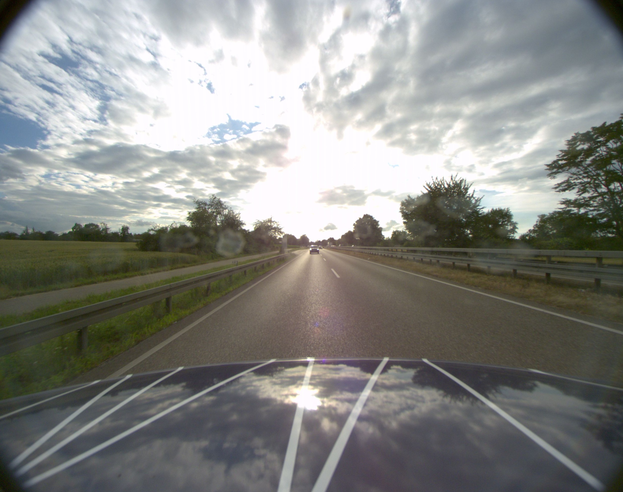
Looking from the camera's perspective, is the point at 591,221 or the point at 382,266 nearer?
the point at 382,266

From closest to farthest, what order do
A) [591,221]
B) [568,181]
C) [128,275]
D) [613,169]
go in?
[128,275] < [613,169] < [591,221] < [568,181]

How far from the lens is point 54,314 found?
6325 millimetres

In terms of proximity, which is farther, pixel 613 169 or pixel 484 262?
pixel 613 169

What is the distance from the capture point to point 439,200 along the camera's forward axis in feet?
105

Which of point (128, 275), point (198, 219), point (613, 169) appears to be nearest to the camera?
point (128, 275)

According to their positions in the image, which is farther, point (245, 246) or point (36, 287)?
point (245, 246)

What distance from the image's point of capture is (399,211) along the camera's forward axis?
4274 cm

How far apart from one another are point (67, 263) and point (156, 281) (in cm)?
468

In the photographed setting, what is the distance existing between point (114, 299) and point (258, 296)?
5577 millimetres

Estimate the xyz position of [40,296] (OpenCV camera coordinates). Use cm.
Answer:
(-1092, 194, 879)

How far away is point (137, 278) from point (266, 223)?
51474mm

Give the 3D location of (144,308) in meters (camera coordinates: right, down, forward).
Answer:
(-3.44, 1.22, 4.46)

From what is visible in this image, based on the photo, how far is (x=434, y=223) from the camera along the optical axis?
32.4 meters

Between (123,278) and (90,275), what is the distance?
1.39m

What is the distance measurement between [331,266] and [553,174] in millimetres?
18860

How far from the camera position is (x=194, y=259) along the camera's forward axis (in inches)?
860

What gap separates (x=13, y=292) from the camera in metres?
8.90

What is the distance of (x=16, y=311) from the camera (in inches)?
273

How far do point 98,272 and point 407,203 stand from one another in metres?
44.1

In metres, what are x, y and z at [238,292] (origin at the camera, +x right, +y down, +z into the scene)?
(-2.78, 1.63, 8.15)

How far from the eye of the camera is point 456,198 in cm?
3087

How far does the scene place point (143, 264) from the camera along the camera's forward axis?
51.4 feet
